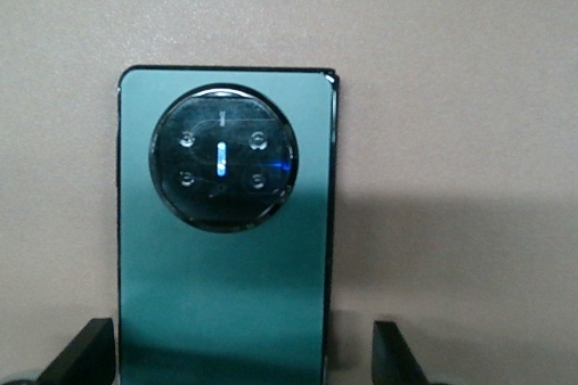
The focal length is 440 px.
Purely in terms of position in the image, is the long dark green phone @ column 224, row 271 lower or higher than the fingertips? higher
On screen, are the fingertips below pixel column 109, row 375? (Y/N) N
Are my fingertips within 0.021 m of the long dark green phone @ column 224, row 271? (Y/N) N
